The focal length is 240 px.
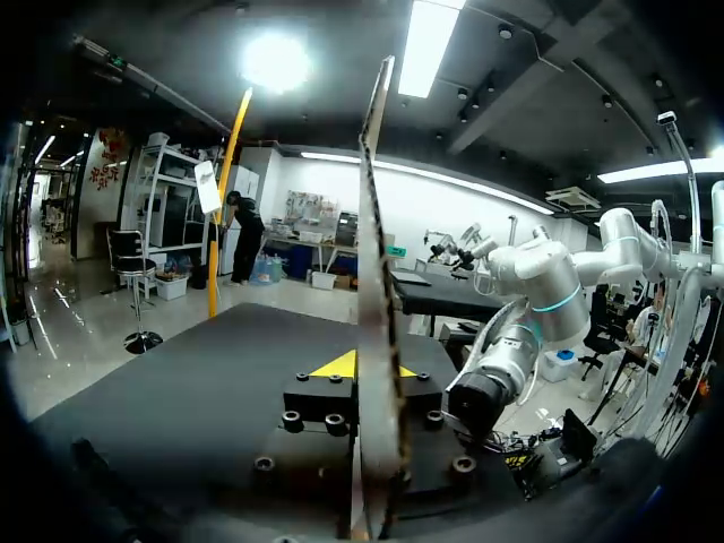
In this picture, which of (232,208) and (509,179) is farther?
(509,179)

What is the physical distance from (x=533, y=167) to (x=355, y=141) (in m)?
3.887

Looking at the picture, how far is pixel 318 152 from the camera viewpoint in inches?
173.41

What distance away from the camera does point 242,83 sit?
2.368 m

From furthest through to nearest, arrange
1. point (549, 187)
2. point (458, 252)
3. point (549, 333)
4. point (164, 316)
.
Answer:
point (549, 187) > point (164, 316) > point (458, 252) > point (549, 333)

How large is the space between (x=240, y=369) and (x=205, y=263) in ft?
11.021

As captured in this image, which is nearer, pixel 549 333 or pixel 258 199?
pixel 549 333

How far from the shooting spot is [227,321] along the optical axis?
57.1 cm

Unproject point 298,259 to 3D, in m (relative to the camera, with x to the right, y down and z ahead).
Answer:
(-1.254, -0.112, 4.434)

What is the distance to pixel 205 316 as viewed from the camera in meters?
2.029

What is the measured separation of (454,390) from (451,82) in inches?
135.15

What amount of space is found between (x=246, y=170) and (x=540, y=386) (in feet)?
16.830

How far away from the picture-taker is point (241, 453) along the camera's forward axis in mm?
204

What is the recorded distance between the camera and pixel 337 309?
315.0 centimetres

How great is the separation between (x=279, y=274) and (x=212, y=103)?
3.344m

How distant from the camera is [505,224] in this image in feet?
15.841

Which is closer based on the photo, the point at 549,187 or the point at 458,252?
the point at 458,252

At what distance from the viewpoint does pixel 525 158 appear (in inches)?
145.82

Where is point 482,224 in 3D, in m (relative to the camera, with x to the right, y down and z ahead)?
(2.646, -0.916, 4.833)

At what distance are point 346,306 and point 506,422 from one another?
2540 mm

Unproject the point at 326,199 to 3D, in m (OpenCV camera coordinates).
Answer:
(-0.790, -1.382, 4.849)

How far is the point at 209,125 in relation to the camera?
10.449 feet

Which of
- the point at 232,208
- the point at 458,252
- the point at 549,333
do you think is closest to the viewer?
the point at 549,333
